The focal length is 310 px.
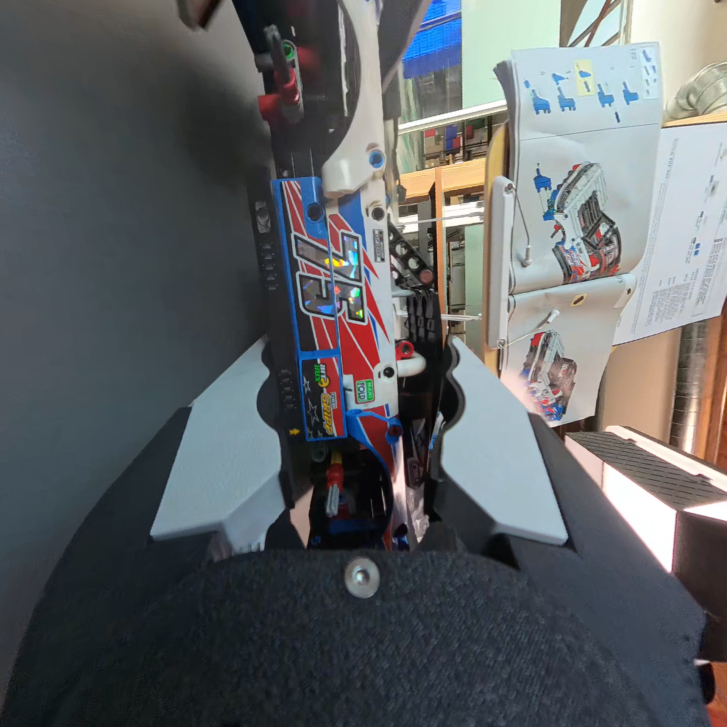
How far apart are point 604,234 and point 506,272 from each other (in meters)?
0.139

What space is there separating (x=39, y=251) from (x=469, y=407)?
0.406 ft

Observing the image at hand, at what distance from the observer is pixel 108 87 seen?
9.6cm

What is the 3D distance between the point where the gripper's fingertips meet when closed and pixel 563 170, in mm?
374

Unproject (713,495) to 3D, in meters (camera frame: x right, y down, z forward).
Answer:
(0.392, 0.148, 0.342)

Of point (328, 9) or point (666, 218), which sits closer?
point (328, 9)

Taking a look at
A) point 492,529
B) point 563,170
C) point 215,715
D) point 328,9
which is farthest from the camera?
point 563,170

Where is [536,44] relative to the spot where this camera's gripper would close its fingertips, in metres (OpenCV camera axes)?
(1.754, -3.223, 2.943)

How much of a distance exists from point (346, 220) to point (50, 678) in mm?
119

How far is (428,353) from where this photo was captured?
0.418 ft

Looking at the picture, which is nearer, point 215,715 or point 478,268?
point 215,715

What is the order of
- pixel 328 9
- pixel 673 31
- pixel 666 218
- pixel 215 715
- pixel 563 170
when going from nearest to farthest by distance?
1. pixel 215 715
2. pixel 328 9
3. pixel 563 170
4. pixel 666 218
5. pixel 673 31

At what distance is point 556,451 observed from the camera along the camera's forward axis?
7.7 centimetres

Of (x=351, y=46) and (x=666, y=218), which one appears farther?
(x=666, y=218)

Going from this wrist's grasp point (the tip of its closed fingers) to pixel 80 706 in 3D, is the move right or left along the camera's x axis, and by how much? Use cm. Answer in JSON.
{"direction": "left", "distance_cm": 3.5}

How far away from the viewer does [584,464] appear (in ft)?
1.728

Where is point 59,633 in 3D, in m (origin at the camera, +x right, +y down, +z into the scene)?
(-0.046, 0.041, 0.046)

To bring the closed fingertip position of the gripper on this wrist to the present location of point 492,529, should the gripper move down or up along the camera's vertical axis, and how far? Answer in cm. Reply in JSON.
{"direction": "down", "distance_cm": 4.8}

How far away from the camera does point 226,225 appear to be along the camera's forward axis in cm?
14.5

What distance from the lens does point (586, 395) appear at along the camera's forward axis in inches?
20.70

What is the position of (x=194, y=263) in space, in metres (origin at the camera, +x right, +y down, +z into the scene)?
(-0.070, -0.042, 0.127)

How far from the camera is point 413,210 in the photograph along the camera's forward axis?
78.77 inches

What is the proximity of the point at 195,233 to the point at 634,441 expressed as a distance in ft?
2.116

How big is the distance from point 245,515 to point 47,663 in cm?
3.1

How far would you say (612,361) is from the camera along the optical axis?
3453 millimetres

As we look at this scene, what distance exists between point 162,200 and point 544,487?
151mm

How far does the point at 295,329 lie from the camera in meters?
0.110
